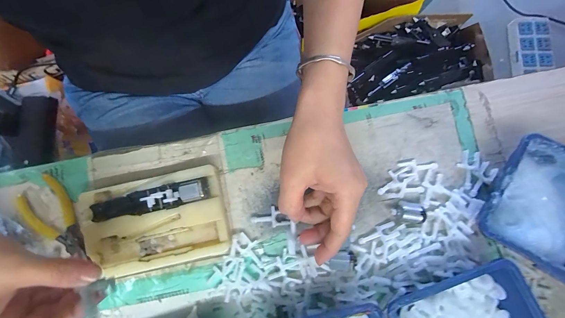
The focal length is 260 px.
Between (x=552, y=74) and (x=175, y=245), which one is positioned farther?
(x=552, y=74)

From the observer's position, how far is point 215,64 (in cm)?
34.4

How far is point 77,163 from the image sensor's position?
294 millimetres

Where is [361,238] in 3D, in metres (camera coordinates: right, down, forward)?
(0.083, 0.084, 0.279)

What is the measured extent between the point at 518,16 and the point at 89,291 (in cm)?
104.0

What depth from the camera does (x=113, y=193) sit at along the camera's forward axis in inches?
10.68

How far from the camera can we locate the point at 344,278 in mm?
276

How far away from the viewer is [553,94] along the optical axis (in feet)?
0.977

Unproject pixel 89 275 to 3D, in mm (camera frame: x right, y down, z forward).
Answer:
(-149, 89, 204)

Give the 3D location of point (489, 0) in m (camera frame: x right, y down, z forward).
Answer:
(0.575, -0.440, 0.736)

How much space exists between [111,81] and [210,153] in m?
0.169

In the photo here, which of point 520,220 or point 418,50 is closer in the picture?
point 520,220

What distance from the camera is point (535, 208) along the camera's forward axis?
0.263 metres

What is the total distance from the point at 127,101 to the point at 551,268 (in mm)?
486

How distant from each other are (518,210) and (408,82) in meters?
0.376

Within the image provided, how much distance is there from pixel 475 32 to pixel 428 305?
2.049 feet

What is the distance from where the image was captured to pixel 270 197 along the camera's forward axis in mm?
288

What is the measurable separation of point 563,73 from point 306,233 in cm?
34.3

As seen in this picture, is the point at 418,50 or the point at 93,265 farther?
the point at 418,50

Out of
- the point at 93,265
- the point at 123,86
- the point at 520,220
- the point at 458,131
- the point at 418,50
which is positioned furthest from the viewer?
the point at 418,50

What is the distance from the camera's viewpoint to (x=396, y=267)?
0.272m

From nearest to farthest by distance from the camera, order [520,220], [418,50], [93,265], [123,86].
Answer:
1. [93,265]
2. [520,220]
3. [123,86]
4. [418,50]

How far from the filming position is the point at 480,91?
29.7cm
